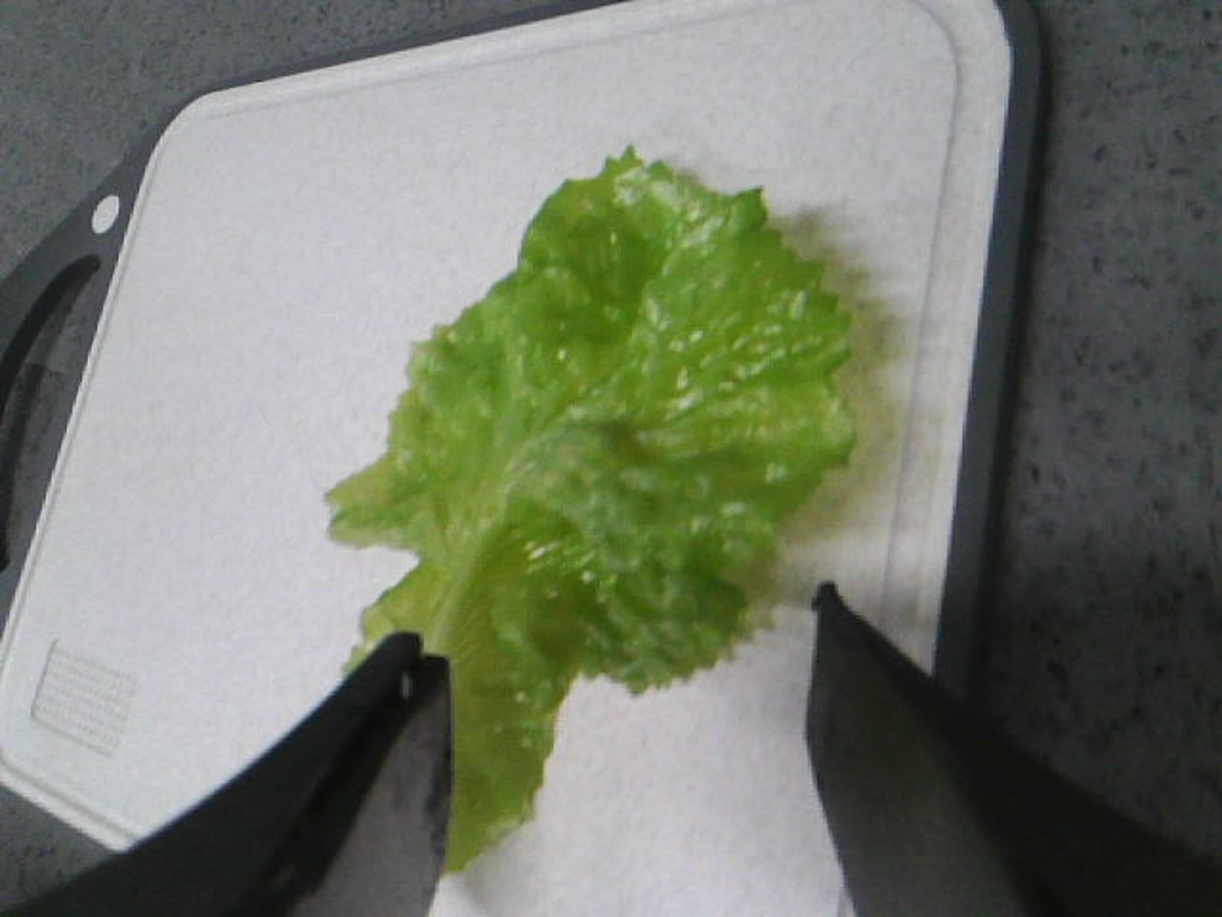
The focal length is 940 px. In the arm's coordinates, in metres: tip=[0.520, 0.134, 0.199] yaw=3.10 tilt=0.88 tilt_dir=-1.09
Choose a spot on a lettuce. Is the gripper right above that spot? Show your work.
Lettuce: pixel (613, 430)
Going straight down, the gripper lands at: (823, 728)
Gap right in the picture ≈ -0.026 m
Gap up in the picture ≈ 0.055 m
Picture right, in the arm's axes = (cos(yaw), sin(yaw)) = (cos(3.10), sin(3.10)) = (-0.999, 0.042)
Picture up, in the arm's axes = (-sin(yaw), cos(yaw)) = (-0.042, -0.999)
Move = gap right · picture right + gap up · picture up = -0.026 · (-0.999, 0.042) + 0.055 · (-0.042, -0.999) = (0.024, -0.056) m
Target = tip + move = (0.520, 0.134) + (0.024, -0.056) = (0.544, 0.078) m
Length of the move = √(0.024² + (-0.056)²) = 0.061 m
Lined up (within 0.02 m)? 0.061 ≥ 0.02, so no
